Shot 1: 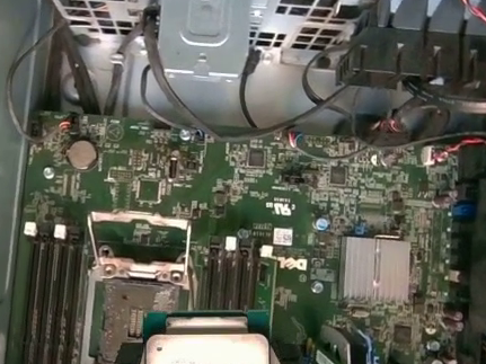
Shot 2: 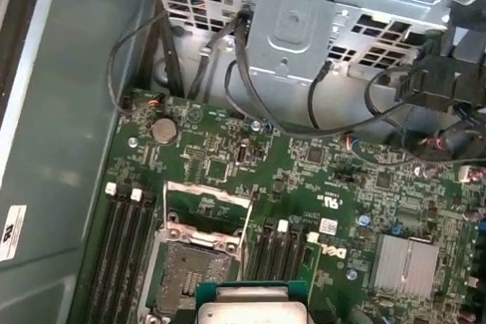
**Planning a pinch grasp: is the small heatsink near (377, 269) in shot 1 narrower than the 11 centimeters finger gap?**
yes

